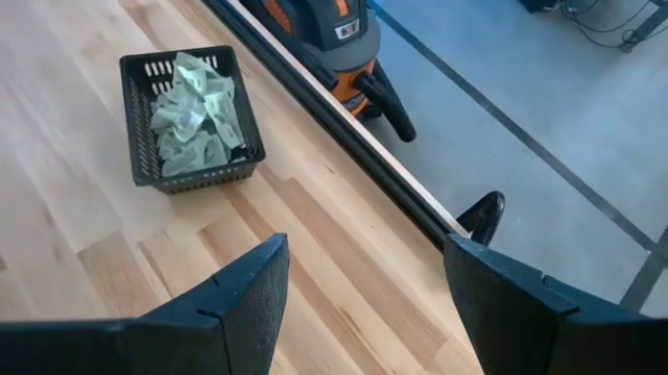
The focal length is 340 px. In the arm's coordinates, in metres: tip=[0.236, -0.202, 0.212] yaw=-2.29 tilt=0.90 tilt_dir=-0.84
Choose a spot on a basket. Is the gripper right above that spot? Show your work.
Basket: at (147, 69)
Spot straight below the gripper: (315, 336)
Gap right in the picture: about -0.192 m
Gap up in the picture: about 0.251 m
Picture right, in the arm's axes = (cos(yaw), sin(yaw)) = (cos(-2.29), sin(-2.29)) = (-0.659, -0.752)
Picture up, in the arm's axes = (-sin(yaw), cos(yaw)) = (0.752, -0.659)
Move = gap right * picture right + gap up * picture up = -0.192 * (-0.659, -0.752) + 0.251 * (0.752, -0.659) = (0.315, -0.021) m
New position = tip + move = (0.236, -0.202) + (0.315, -0.021) = (0.551, -0.223) m
Length of the move = sqrt(0.315^2 + (-0.021)^2) = 0.316 m
Lined up (within 0.02 m)? 0.316 >= 0.02, so no
